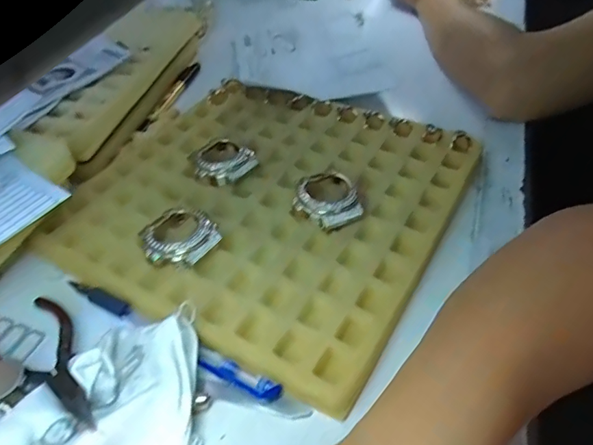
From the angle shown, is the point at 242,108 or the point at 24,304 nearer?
the point at 24,304

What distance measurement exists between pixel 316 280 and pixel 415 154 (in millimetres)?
146

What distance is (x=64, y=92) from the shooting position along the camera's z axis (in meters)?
0.406

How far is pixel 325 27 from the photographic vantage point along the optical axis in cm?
56.7

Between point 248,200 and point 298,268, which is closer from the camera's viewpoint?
point 298,268

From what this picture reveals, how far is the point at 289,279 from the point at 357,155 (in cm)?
13.5

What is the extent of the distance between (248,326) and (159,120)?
0.253 m

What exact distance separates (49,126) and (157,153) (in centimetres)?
8.5

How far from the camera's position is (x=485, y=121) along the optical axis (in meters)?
0.413

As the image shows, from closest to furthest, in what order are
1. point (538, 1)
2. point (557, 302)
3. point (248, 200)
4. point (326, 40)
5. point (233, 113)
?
1. point (557, 302)
2. point (248, 200)
3. point (233, 113)
4. point (326, 40)
5. point (538, 1)

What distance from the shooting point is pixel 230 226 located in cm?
33.1

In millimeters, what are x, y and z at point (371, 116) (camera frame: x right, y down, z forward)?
(66, -93, 414)

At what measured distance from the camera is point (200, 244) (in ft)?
0.991

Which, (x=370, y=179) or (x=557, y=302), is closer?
(x=557, y=302)

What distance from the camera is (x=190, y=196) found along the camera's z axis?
0.352m

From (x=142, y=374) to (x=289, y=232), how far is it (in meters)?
0.130

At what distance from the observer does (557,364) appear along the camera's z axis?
9.21 inches

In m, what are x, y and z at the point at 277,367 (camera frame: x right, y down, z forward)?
(-0.010, 0.078, 0.253)

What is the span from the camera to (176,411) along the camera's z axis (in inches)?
9.22

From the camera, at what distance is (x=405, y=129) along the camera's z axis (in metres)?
0.400

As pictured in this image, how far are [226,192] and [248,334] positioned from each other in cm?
12.6

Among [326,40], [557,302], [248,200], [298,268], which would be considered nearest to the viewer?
[557,302]

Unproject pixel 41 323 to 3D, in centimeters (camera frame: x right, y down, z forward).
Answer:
(-16.1, 6.4, 29.8)
